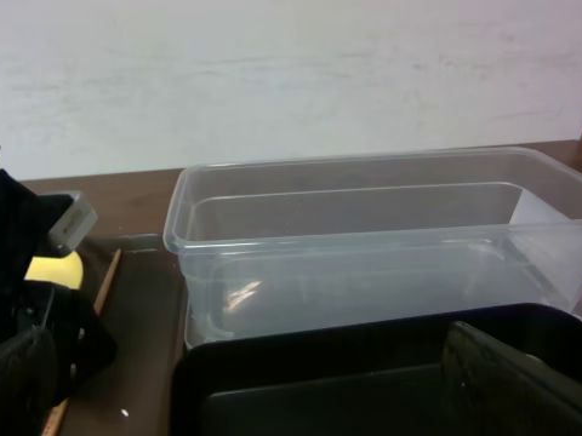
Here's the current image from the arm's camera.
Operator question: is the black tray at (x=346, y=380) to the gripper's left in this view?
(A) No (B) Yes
A
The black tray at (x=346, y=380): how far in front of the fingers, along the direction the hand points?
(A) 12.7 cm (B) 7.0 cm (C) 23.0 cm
A
